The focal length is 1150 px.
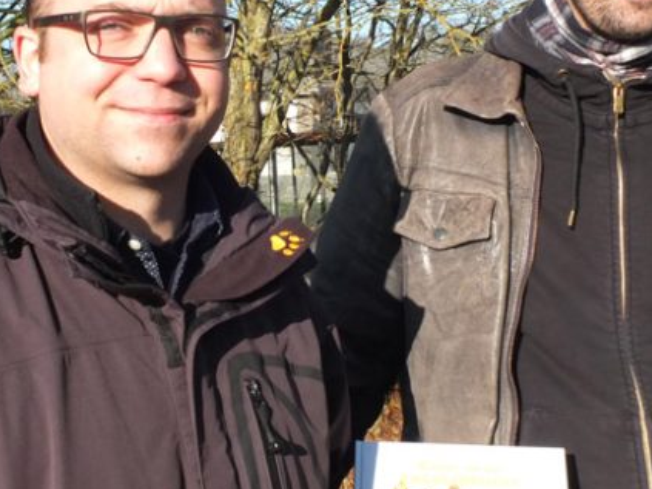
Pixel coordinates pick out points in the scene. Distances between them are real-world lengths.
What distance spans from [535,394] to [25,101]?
6.89 meters

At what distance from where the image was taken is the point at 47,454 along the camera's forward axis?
4.19 ft

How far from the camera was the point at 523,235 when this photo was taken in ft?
6.19

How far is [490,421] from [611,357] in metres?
0.21

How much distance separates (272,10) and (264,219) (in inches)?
222

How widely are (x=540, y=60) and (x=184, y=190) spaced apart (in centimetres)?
68

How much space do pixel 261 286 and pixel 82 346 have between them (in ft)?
0.84

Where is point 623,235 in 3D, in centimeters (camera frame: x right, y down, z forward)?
(47, -1, 190)

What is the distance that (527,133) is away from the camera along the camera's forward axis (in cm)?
192

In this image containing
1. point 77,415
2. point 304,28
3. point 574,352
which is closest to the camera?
point 77,415

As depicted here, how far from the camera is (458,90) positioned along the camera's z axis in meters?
1.96

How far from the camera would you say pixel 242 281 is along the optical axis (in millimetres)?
1470

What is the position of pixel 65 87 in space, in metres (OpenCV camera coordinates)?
(-0.33, -0.20, 1.43)

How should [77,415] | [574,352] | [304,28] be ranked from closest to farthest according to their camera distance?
[77,415] → [574,352] → [304,28]

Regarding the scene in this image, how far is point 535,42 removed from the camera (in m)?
1.95

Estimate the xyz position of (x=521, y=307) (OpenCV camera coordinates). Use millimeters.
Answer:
(312, 102, 1895)

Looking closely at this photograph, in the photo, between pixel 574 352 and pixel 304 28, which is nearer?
pixel 574 352

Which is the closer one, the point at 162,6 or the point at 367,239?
the point at 162,6

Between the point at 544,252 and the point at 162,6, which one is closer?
the point at 162,6

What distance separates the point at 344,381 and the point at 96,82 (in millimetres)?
578

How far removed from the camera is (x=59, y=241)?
4.41ft

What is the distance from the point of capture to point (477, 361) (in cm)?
186

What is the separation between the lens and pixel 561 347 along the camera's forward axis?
189cm
